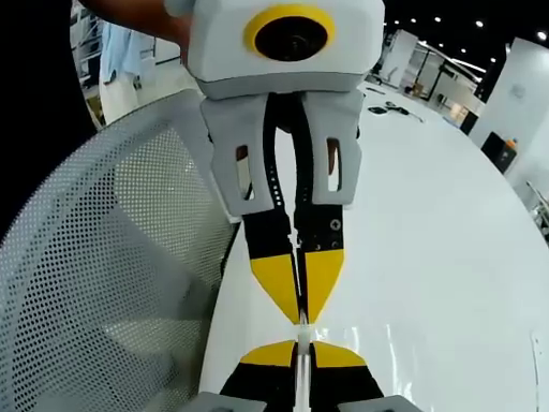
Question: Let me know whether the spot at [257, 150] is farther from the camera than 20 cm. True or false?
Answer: False

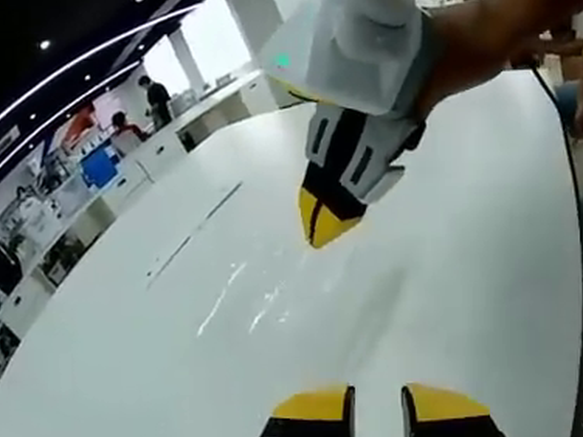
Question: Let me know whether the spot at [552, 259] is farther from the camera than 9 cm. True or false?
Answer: True

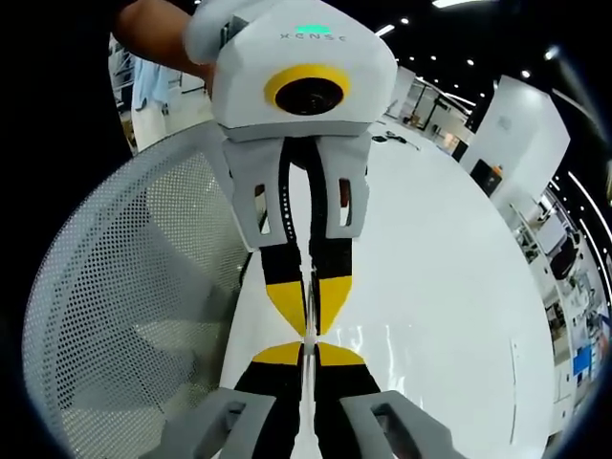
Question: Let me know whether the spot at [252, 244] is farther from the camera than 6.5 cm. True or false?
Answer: True

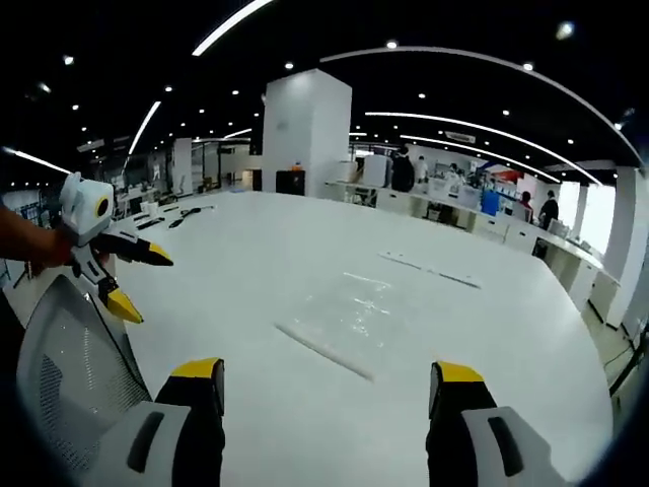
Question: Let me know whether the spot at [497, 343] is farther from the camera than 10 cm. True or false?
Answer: True

